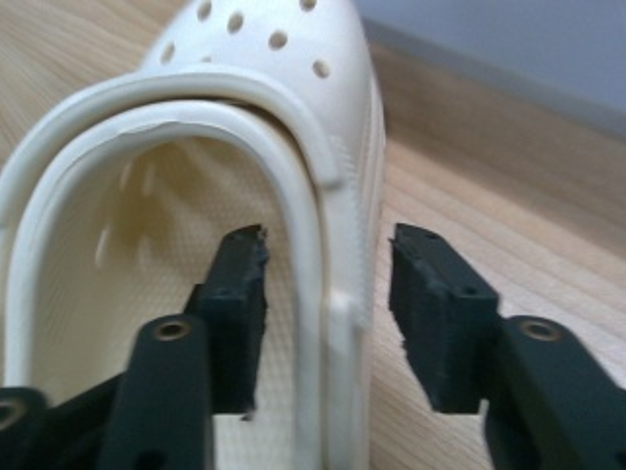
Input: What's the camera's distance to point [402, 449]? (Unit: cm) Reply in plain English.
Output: Maybe 13 centimetres.
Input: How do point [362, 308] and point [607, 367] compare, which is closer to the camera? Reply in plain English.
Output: Going with point [362, 308].
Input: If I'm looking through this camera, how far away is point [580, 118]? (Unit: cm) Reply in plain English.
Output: Depth: 18 centimetres.
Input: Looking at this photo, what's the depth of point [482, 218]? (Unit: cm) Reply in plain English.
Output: Maybe 17 centimetres.
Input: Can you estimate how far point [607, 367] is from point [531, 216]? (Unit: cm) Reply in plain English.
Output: That's roughly 6 centimetres.
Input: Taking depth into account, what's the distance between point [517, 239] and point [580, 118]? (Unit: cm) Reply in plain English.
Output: I'd say 6 centimetres.
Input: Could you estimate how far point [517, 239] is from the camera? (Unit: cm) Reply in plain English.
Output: Roughly 16 centimetres from the viewpoint.
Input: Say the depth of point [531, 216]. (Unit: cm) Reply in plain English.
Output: The depth is 16 centimetres.
